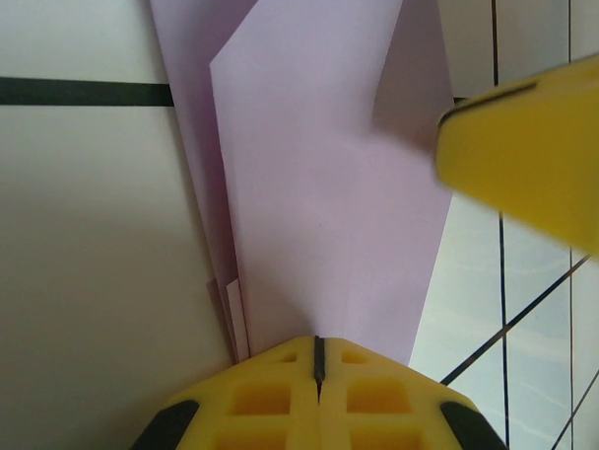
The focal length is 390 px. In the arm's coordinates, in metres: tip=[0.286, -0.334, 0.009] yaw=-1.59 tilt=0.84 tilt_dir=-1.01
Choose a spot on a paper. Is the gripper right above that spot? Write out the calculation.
Paper: at (338, 203)
Spot straight below the gripper: (306, 352)
Gap right in the image ≈ 0.011 m
Gap up in the image ≈ 0.037 m
Image right, in the arm's axes = (cos(yaw), sin(yaw)) = (cos(-1.59), sin(-1.59)) = (-0.019, -1.000)
Image up, in the arm's axes = (-sin(yaw), cos(yaw)) = (1.000, -0.019)
Move = gap right * image right + gap up * image up = 0.011 * (-0.019, -1.000) + 0.037 * (1.000, -0.019) = (0.037, -0.012) m
New position = tip + move = (0.286, -0.334) + (0.037, -0.012) = (0.323, -0.346) m
Length of the move = sqrt(0.037^2 + (-0.012)^2) = 0.039 m
Lined up (within 0.02 m)? 0.039 >= 0.02, so no
